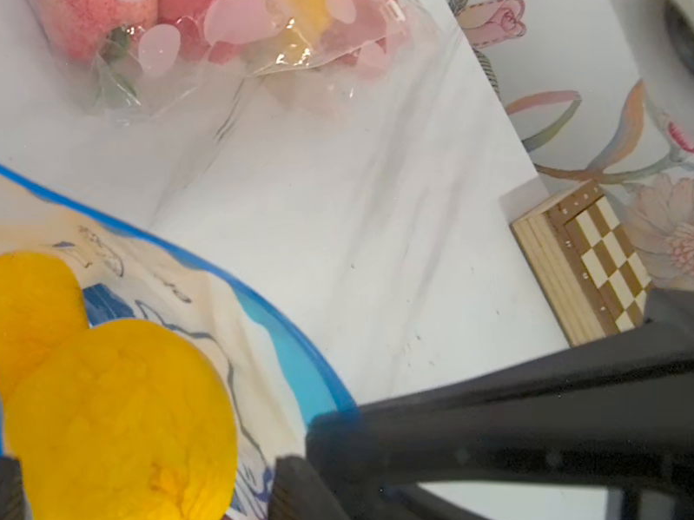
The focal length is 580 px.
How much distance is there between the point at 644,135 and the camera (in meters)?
0.652

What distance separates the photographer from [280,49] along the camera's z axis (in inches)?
12.59

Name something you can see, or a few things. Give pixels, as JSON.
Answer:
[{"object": "yellow peach", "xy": [117, 450]}]

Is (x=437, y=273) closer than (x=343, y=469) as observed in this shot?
No

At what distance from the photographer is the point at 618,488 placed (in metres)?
0.125

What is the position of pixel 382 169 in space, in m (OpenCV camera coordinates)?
(0.023, -0.064, 0.460)

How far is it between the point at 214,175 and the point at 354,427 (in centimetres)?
23.0

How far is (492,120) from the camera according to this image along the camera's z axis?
605mm

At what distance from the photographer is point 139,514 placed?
13.3 cm

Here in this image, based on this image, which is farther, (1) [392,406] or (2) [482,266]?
(2) [482,266]

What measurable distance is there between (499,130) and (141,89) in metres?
0.412

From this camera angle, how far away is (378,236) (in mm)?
433

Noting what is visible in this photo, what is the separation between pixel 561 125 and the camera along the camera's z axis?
26.88 inches

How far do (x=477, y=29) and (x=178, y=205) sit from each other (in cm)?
49.0

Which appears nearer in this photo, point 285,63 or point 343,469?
point 343,469

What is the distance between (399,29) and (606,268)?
29.8 cm

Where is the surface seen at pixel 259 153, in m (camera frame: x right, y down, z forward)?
(-0.055, -0.063, 0.370)

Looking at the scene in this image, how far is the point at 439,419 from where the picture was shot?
0.431 feet
